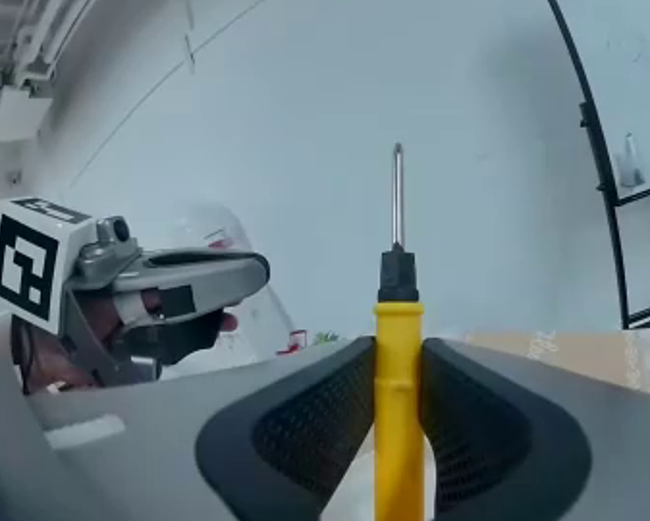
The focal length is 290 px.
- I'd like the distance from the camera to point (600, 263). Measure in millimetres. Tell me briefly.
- 827 millimetres from the camera.
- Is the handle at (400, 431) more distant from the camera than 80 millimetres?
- Yes.
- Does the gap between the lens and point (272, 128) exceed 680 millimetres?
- Yes.
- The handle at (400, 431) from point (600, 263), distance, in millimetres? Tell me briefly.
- Approximately 1266 millimetres.
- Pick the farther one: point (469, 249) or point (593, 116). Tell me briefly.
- Point (469, 249) is the more distant one.
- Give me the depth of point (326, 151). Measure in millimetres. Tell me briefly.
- Close to 1211 millimetres.
